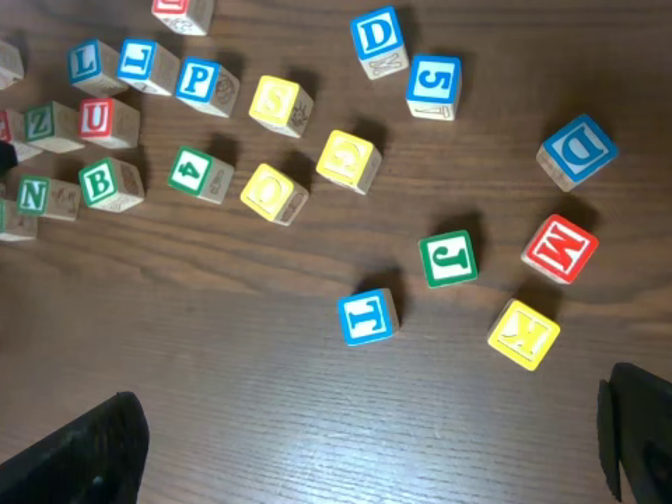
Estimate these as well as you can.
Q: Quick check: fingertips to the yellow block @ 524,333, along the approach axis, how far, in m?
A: Ignoring sideways offset, the yellow block @ 524,333 is ahead of the fingertips along the tool axis by 0.145 meters.
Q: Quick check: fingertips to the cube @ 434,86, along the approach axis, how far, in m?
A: Ignoring sideways offset, the cube @ 434,86 is ahead of the fingertips along the tool axis by 0.226 meters.
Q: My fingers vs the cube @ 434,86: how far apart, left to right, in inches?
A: The lateral move that lines the hand up with the cube @ 434,86 is 1.8 inches to the right.
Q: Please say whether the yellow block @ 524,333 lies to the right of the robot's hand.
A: Yes
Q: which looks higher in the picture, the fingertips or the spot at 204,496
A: The fingertips are higher in the picture.
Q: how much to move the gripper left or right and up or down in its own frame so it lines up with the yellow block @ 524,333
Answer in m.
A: The alignment correction needed for the yellow block @ 524,333 in the gripper's frame is 0.093 meters to the right and 0.080 meters down.
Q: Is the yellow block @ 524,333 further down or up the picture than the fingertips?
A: In the picture, the yellow block @ 524,333 appears further up.
